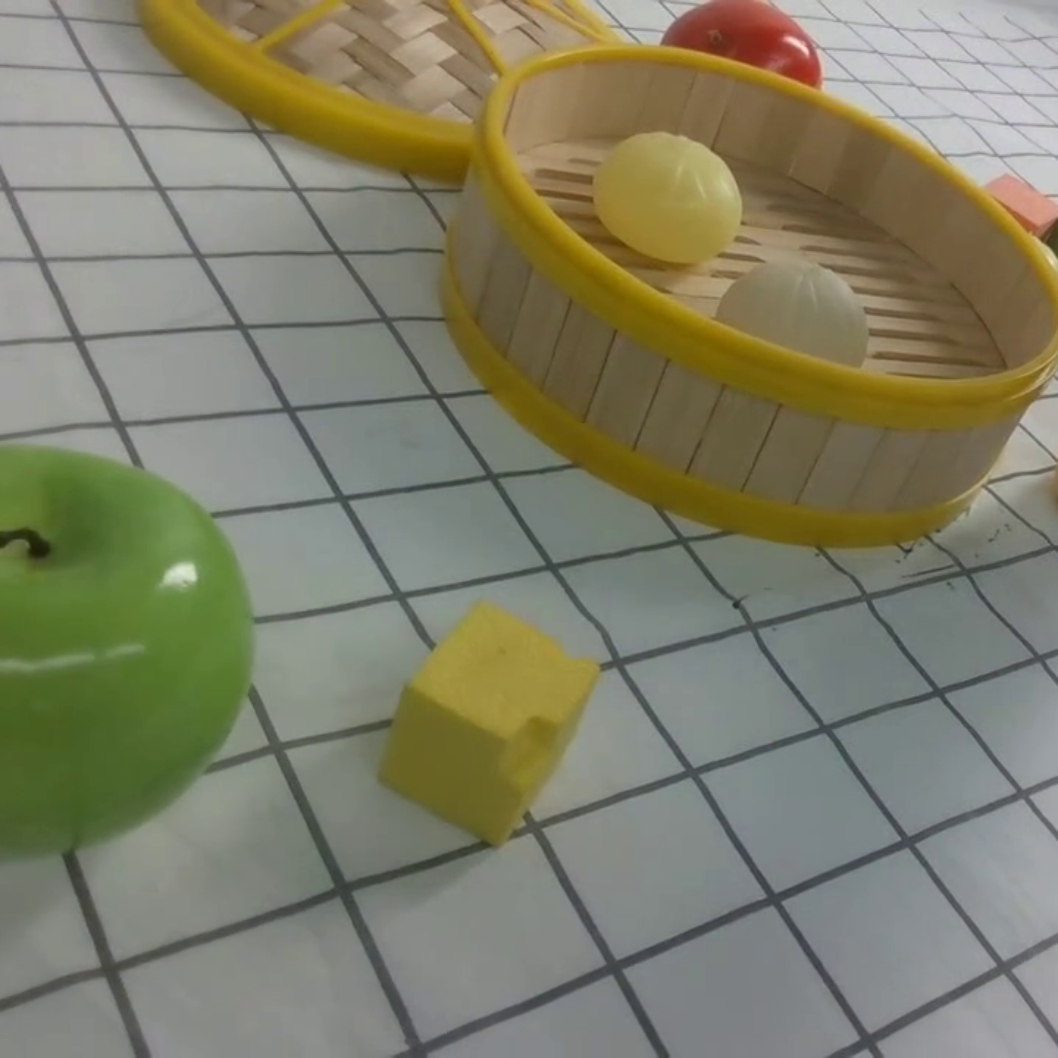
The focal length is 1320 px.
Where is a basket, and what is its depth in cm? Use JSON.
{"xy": [800, 450], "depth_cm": 40.5}
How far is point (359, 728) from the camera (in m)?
0.321
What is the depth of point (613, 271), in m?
0.390
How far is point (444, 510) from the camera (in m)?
0.387
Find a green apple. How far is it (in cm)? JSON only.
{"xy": [22, 612], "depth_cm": 23.3}
